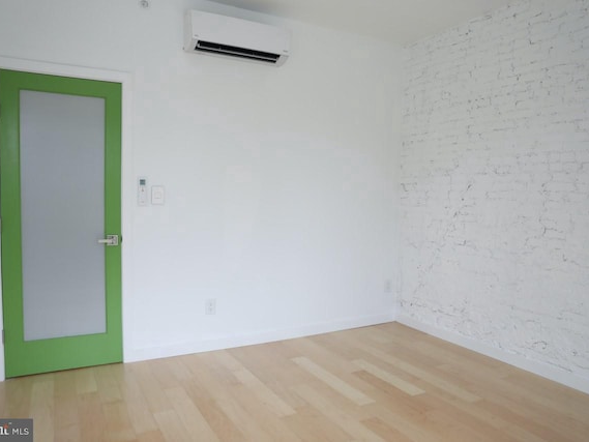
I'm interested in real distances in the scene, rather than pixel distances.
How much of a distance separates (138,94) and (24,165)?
986 millimetres

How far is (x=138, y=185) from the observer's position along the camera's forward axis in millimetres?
3527

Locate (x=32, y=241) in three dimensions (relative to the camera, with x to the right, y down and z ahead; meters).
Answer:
(-1.94, 0.15, 3.23)

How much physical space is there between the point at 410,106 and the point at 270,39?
1.83m

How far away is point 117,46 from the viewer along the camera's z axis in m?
3.39

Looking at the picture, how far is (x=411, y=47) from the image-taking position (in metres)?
4.75

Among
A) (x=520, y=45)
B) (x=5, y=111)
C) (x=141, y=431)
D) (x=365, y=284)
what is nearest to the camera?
(x=141, y=431)

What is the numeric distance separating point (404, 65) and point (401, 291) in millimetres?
2502

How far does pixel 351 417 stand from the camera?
110 inches

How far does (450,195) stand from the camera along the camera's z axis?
169 inches

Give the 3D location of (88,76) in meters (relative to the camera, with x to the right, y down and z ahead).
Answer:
(-1.56, -1.09, 3.30)

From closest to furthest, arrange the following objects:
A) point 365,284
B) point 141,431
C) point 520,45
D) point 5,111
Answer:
point 141,431 → point 5,111 → point 520,45 → point 365,284

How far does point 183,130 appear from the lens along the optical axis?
3676 mm

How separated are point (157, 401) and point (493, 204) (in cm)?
314

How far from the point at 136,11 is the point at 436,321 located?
392 centimetres

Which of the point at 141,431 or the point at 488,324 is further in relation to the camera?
the point at 488,324

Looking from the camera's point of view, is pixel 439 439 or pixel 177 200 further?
pixel 177 200

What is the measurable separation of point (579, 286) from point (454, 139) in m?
1.71

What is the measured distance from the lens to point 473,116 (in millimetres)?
4053

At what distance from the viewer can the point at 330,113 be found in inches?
174

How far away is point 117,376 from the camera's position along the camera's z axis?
3.31 metres

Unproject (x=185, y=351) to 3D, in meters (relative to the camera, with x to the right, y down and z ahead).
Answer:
(-0.94, 1.13, 3.79)

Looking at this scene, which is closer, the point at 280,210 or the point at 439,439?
the point at 439,439
